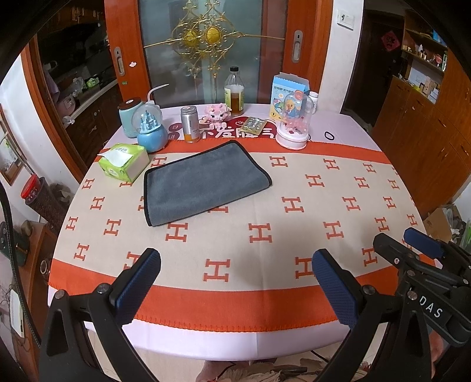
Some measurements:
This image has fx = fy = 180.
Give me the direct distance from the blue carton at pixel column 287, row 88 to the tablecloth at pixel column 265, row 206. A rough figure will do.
Approximately 43 cm.
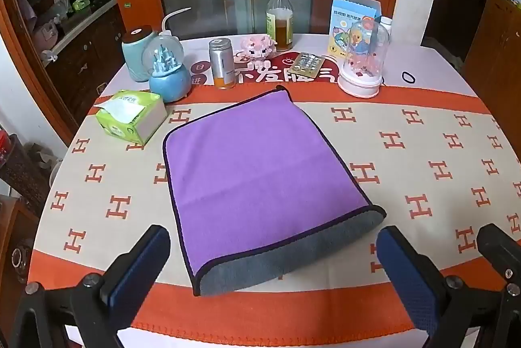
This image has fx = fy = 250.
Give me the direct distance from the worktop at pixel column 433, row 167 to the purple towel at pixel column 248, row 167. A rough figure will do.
Approximately 36 cm.
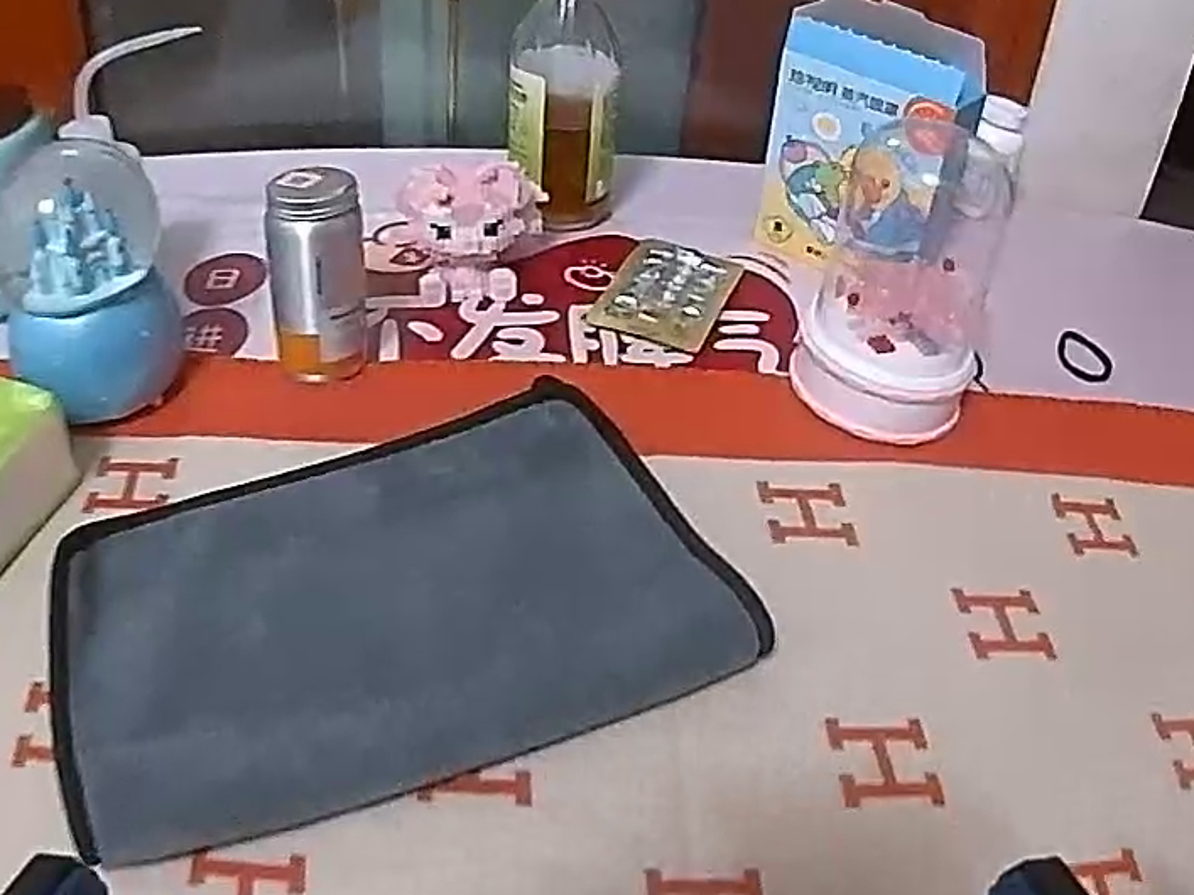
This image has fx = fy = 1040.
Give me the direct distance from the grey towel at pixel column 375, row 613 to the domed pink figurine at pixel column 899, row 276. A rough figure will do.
Approximately 31 cm.
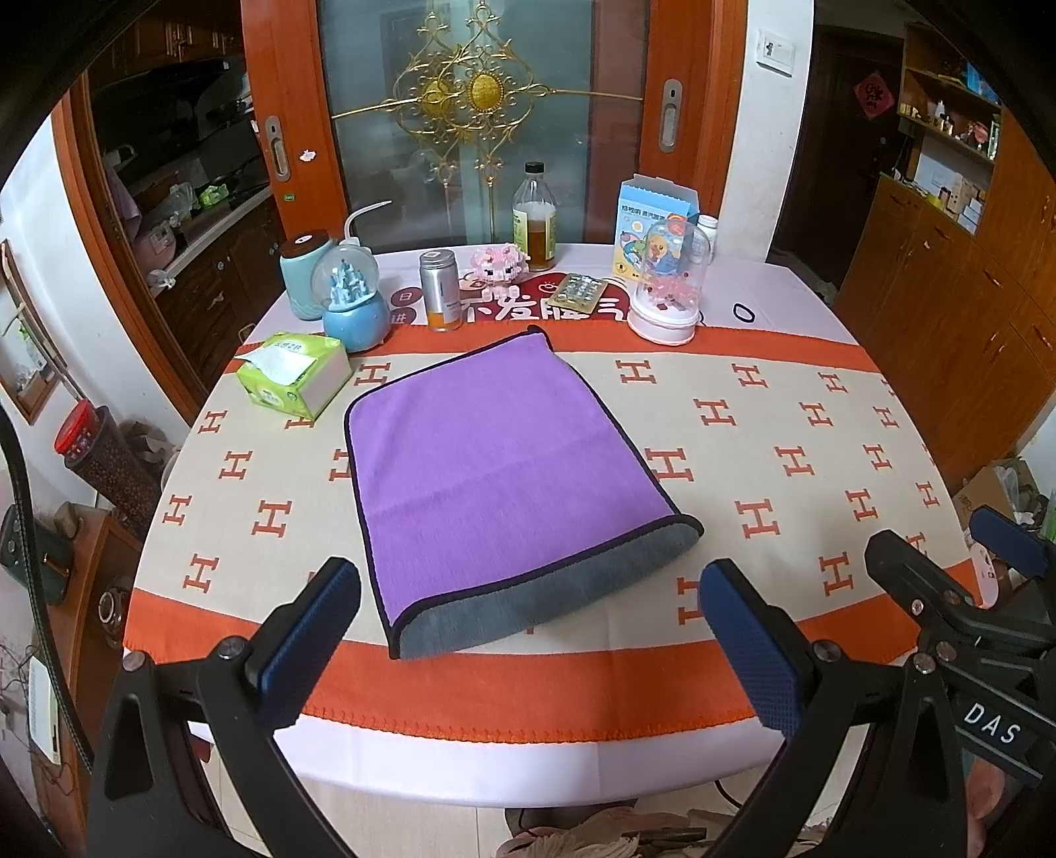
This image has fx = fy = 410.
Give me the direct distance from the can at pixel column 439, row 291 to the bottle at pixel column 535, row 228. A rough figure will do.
Approximately 22 cm.
